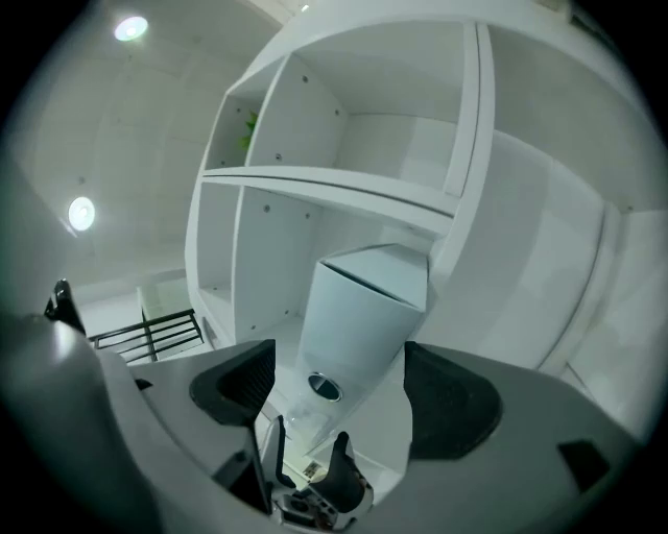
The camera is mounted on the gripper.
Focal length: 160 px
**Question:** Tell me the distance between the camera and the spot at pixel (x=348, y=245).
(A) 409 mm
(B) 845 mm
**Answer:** (A) 409 mm

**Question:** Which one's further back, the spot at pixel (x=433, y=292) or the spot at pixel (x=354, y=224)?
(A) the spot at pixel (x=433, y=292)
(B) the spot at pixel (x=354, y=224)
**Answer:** (B) the spot at pixel (x=354, y=224)

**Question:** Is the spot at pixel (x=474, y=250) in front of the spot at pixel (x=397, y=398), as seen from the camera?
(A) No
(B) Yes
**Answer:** (B) Yes

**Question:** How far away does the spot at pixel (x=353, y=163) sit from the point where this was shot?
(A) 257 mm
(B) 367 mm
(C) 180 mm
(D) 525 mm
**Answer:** (B) 367 mm

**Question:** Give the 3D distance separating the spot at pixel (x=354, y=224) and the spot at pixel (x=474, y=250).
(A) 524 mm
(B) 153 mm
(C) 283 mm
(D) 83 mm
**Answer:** (C) 283 mm

